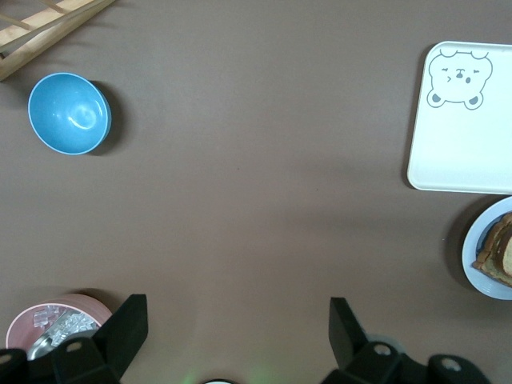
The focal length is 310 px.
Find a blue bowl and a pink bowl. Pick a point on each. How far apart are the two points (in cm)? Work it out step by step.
Blue bowl: pixel (70, 114), depth ≈ 55.8 cm
Pink bowl: pixel (49, 320), depth ≈ 61.3 cm
Offset across the image ≈ 40.3 cm
Depth offset = 61.3 - 55.8 = 5.5 cm
Total distance = √(offset across the image² + depth offset²) = √(40.3² + 5.5²) = 40.7 cm
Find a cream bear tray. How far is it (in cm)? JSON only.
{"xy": [463, 121], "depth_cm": 57.7}
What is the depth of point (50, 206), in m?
0.605
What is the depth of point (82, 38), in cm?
54.1
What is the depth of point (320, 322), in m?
0.662
